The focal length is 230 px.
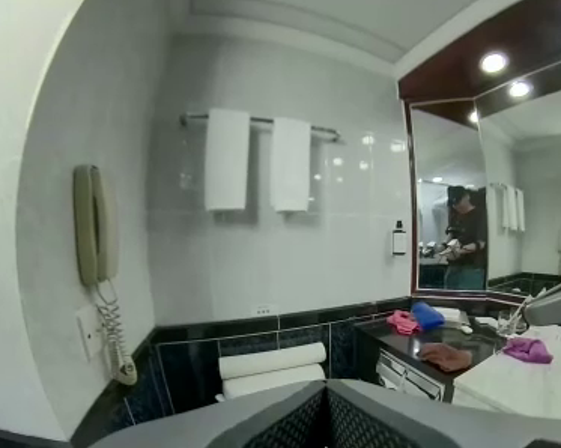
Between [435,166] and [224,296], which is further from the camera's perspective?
[435,166]

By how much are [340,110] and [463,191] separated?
2.354 ft

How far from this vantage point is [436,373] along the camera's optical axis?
0.45 m

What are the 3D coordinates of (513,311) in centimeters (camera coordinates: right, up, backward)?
(99.3, -34.2, -61.0)

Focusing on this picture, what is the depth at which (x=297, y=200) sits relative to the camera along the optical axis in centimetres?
79.3

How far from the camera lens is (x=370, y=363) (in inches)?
30.31

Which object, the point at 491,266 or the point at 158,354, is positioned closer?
the point at 158,354

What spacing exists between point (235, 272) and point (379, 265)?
63.6cm

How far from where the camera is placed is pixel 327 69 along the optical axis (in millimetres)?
989

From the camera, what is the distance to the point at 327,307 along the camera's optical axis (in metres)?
0.88

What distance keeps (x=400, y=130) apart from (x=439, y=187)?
0.36 m

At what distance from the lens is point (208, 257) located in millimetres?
802

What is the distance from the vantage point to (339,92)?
0.99 m

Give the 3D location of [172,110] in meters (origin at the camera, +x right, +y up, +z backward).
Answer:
(-0.410, 0.430, -0.817)

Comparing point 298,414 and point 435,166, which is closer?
point 298,414

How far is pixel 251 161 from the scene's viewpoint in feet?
2.86

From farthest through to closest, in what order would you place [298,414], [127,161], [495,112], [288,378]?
[495,112], [288,378], [127,161], [298,414]

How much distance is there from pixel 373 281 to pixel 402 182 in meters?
0.52

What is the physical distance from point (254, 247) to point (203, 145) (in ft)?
1.38

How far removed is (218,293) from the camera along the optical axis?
2.614 ft

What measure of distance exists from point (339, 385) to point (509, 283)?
1269 millimetres

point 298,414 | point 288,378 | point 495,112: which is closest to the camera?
point 298,414

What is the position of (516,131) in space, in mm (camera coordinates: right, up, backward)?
(1127, 535, -752)
